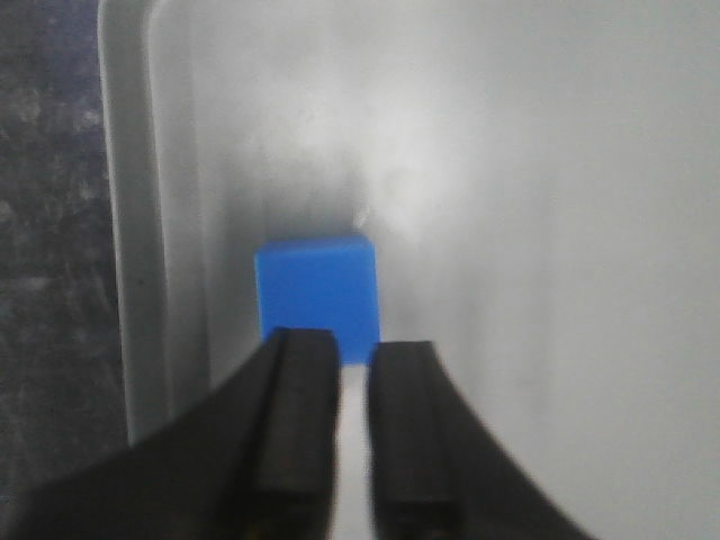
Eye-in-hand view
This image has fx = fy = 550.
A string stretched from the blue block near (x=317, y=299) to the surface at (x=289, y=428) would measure 0.075 m.
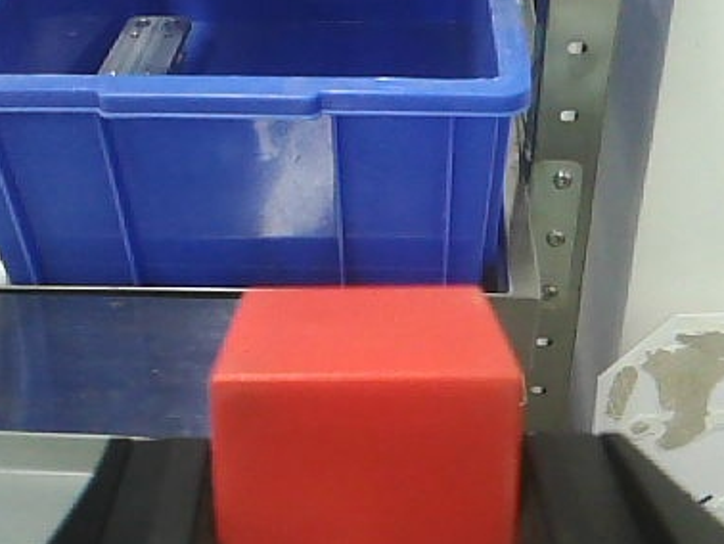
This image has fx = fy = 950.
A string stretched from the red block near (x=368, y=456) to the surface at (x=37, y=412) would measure 0.434 m.
